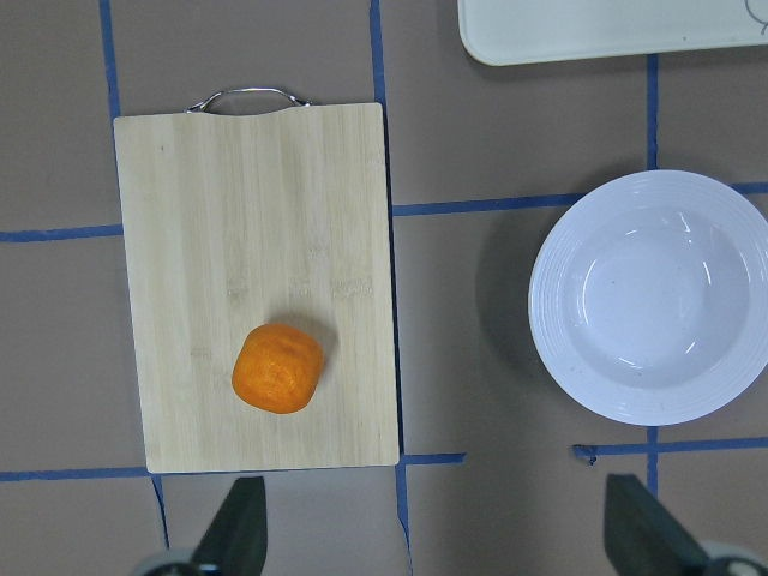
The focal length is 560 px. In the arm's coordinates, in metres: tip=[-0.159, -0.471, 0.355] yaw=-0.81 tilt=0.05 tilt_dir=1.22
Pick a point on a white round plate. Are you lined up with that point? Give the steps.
White round plate: pixel (649, 293)
Going straight down, the gripper lands at: (411, 324)
Error right in the picture ≈ 0.217 m
Error up in the picture ≈ 0.026 m
Picture right, in the arm's axes = (cos(yaw), sin(yaw)) = (cos(-0.81), sin(-0.81)) = (0.689, -0.724)
Picture up, in the arm's axes = (-sin(yaw), cos(yaw)) = (0.724, 0.689)
Move = error right * picture right + error up * picture up = 0.217 * (0.689, -0.724) + 0.026 * (0.724, 0.689) = (0.168, -0.139) m
Target = tip + move = (-0.159, -0.471) + (0.168, -0.139) = (0.009, -0.610) m
Distance to move = sqrt(0.168^2 + (-0.139)^2) = 0.218 m
Lined up (within 0.02 m)? 0.218 >= 0.02, so no
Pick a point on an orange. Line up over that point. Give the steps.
Orange: pixel (279, 366)
Going straight down, the gripper lands at: (411, 324)
Error right in the picture ≈ -0.108 m
Error up in the picture ≈ -0.023 m
Picture right, in the arm's axes = (cos(yaw), sin(yaw)) = (cos(-0.81), sin(-0.81)) = (0.689, -0.724)
Picture up, in the arm's axes = (-sin(yaw), cos(yaw)) = (0.724, 0.689)
Move = error right * picture right + error up * picture up = -0.108 * (0.689, -0.724) + (-0.023) * (0.724, 0.689) = (-0.091, 0.062) m
Target = tip + move = (-0.159, -0.471) + (-0.091, 0.062) = (-0.250, -0.409) m
Distance to move = sqrt((-0.091)^2 + 0.062^2) = 0.110 m
Lined up already (within 0.02 m)? 0.110 >= 0.02, so no
